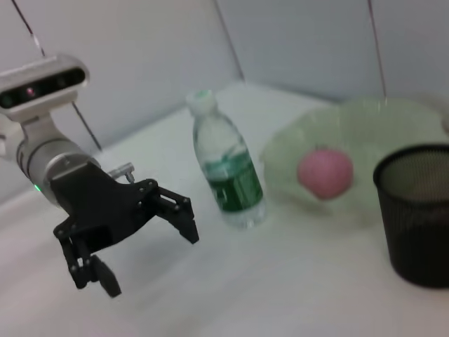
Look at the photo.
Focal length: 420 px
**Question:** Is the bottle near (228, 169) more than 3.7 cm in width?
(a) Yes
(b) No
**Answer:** a

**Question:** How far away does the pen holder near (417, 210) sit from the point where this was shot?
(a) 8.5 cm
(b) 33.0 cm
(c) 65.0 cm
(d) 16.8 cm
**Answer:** b

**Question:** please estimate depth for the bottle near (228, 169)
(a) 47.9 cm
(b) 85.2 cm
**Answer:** a

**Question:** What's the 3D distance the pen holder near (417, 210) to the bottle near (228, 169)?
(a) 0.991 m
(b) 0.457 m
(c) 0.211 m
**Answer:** c

